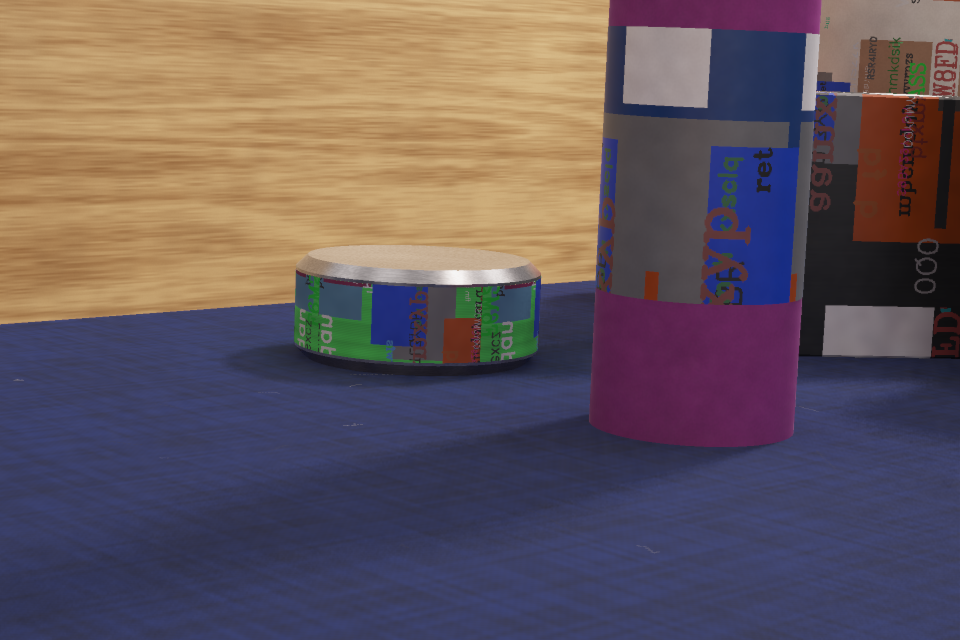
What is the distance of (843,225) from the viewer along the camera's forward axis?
685 millimetres

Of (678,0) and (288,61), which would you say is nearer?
(678,0)

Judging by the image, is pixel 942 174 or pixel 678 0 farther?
pixel 942 174

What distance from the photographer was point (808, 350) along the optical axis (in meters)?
0.690

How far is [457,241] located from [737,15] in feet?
2.536

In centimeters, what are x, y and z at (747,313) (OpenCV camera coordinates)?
(7.4, -0.2, 51.9)

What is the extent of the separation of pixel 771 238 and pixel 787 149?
0.025m

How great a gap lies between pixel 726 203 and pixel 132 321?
282 mm

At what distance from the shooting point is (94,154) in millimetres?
1078

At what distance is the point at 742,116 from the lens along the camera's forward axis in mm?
510

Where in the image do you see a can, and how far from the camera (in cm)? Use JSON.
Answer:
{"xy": [417, 309], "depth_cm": 61.0}

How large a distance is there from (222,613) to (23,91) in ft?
2.434

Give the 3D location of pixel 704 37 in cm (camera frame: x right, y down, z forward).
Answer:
(6.1, -7.6, 50.7)

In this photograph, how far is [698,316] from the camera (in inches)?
20.38

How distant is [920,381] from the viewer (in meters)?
0.646

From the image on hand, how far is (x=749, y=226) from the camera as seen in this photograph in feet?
1.691

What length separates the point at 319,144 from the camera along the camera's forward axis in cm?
118.5

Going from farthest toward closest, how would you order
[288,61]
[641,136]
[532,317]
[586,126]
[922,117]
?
[586,126] > [288,61] > [922,117] > [532,317] > [641,136]
